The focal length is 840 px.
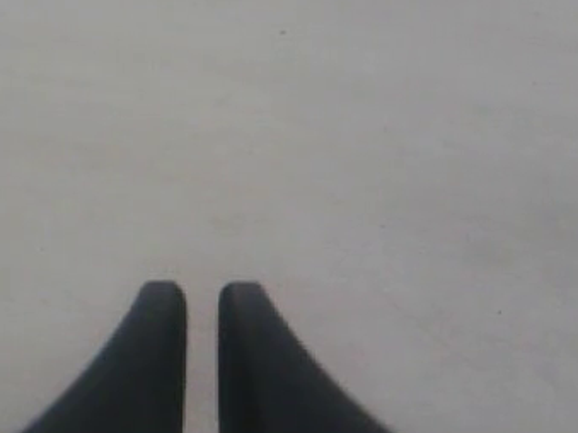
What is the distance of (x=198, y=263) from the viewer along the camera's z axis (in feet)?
1.19

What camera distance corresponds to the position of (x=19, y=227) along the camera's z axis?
356mm

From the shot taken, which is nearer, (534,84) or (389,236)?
(389,236)

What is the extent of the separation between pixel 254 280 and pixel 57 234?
88 mm

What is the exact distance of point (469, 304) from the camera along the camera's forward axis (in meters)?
0.38

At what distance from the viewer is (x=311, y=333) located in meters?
0.35

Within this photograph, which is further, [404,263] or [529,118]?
[529,118]

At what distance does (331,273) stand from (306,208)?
0.04m

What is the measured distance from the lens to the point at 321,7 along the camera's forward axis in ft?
1.89

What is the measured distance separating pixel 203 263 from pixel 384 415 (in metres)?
0.10

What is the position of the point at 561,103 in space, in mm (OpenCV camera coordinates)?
(168, -71, 535)

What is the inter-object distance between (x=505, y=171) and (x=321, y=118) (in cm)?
10.2

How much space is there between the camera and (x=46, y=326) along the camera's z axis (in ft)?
1.05

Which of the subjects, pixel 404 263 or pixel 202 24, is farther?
pixel 202 24

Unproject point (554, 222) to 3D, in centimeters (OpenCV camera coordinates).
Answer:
(13.2, 0.2, 43.9)

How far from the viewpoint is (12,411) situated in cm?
29.0

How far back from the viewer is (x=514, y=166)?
1.545 ft

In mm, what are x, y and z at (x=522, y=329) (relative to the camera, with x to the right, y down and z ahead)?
(98, 47, 375)

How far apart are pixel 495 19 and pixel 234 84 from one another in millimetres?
232

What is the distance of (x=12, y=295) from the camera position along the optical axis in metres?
0.33

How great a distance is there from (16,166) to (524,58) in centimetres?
35.0
